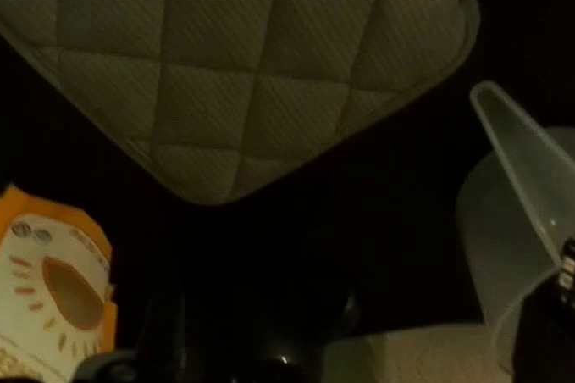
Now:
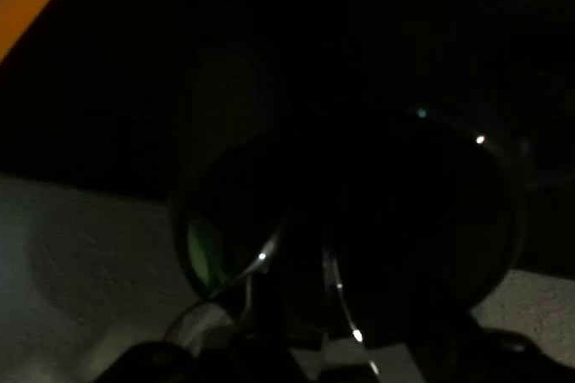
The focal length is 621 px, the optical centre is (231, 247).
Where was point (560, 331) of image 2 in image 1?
[432, 363]
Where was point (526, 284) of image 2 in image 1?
[411, 338]
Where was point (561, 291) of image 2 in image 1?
[434, 335]
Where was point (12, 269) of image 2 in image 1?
out of view
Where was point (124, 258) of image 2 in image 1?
out of view
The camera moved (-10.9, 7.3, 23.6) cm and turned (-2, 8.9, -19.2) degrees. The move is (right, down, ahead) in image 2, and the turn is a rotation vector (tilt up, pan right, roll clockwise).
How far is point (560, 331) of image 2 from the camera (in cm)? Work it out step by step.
Match in image 1: (432, 363)
Lens distortion: small
Corrected for the turn = (432, 363) rotated by (2, -8.9, 19.2) degrees = (287, 379)
Shift in x = 287 - 560 = -273 px
Pixels from centre = 287 - 231 = 56 px
Depth = (focal length * move right - pixels from centre * move ahead) / shift = (621 * (-10.9) - 56 * 23.6) / (-273) = (-6768.9 - 1321.6) / (-273) = -8090.5 / (-273) = 29.6 cm
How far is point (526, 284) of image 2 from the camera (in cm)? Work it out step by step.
Match in image 1: (411, 338)
Lens distortion: small
Corrected for the turn = (411, 338) rotated by (2, -8.9, 19.2) degrees = (277, 351)
Shift in x = 277 - 526 = -249 px
Pixels from centre = 277 - 231 = 46 px
Depth = (focal length * move right - pixels from centre * move ahead) / shift = (621 * (-10.9) - 46 * 23.6) / (-249) = (-6768.9 - 1085.6) / (-249) = -7854.5 / (-249) = 31.5 cm
